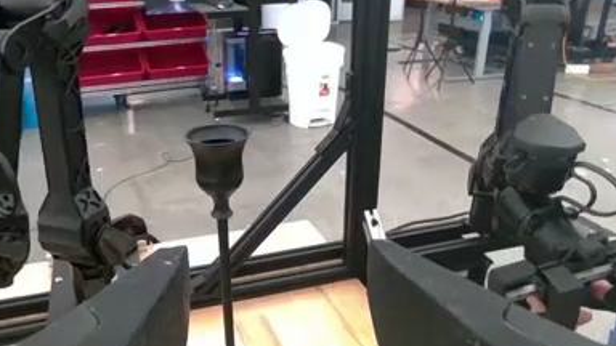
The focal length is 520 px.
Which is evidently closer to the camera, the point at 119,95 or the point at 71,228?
the point at 71,228

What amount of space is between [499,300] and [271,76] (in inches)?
155.31

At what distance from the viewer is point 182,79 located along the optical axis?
13.999 ft

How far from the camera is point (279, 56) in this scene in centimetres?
391.0

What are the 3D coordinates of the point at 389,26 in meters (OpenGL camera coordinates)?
(0.093, 0.174, -0.637)

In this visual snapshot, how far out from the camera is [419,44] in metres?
5.319

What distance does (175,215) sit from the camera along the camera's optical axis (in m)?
2.592

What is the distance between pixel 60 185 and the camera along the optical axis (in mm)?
557

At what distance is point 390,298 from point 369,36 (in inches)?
22.19

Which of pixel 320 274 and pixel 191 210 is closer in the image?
pixel 320 274

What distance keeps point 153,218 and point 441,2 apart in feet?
12.305

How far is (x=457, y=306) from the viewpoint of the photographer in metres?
0.077

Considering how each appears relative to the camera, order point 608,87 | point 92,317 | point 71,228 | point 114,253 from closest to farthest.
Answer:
point 92,317 → point 71,228 → point 114,253 → point 608,87

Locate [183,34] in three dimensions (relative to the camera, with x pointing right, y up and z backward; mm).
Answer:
(-1018, 1132, -4140)

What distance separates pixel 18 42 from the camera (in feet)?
1.503

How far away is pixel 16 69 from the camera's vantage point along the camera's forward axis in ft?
1.517

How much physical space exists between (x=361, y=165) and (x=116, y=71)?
3.885m

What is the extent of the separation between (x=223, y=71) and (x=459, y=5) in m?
2.291

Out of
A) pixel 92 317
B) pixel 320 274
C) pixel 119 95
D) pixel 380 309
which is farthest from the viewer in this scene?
pixel 119 95

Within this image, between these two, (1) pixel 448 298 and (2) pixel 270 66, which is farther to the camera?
(2) pixel 270 66

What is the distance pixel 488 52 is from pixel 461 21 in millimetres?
395

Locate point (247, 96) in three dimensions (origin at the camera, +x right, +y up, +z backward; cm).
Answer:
(-48.4, 60.0, -407.1)

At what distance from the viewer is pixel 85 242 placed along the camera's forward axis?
22.85 inches
